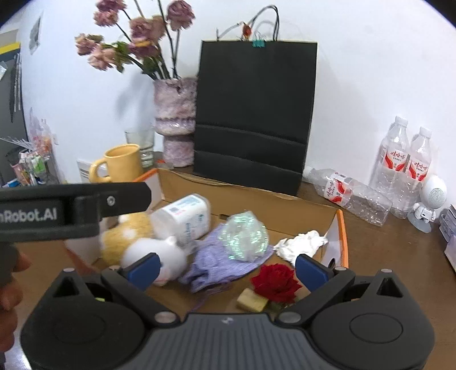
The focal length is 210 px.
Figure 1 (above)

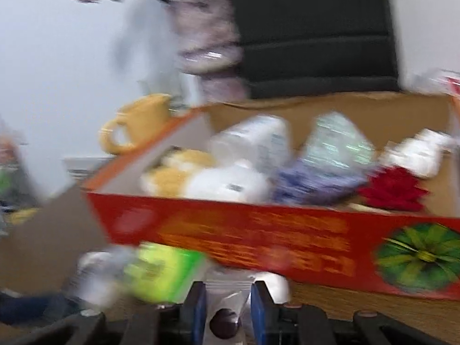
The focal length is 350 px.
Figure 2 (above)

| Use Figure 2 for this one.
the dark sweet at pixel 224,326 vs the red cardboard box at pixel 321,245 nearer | The dark sweet |
